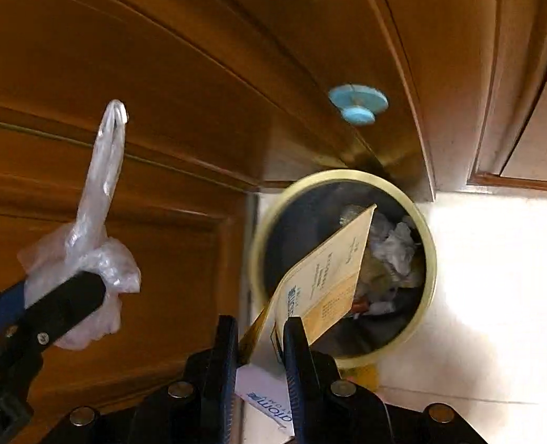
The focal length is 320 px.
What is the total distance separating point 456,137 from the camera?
306 mm

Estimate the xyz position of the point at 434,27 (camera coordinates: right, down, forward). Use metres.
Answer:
(0.092, -0.112, 0.146)

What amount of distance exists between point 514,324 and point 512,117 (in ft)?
1.389

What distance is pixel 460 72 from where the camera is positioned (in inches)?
7.36

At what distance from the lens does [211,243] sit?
0.598m

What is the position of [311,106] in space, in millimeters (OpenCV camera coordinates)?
(33, -99, 268)

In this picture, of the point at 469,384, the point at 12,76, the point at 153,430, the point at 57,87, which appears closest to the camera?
the point at 153,430

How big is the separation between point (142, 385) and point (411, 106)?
50.8 centimetres

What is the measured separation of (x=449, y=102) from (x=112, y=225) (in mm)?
419

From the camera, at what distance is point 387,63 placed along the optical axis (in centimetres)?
18.4

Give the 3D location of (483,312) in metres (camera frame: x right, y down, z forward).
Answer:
(0.389, 0.155, 0.495)

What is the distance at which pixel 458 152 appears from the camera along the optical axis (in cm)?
34.6

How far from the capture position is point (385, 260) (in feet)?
1.769

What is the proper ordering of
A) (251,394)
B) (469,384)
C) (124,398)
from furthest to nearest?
(469,384) → (124,398) → (251,394)

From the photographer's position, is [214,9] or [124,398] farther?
[124,398]

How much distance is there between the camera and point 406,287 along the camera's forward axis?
1.682 ft

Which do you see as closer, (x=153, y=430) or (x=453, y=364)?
(x=153, y=430)

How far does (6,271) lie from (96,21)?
0.280 meters

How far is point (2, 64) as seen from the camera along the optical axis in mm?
155

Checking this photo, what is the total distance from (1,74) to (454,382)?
2.529ft

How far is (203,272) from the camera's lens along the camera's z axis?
1.897ft

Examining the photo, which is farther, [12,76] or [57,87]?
[57,87]

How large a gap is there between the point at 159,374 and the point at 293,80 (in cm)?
47.2
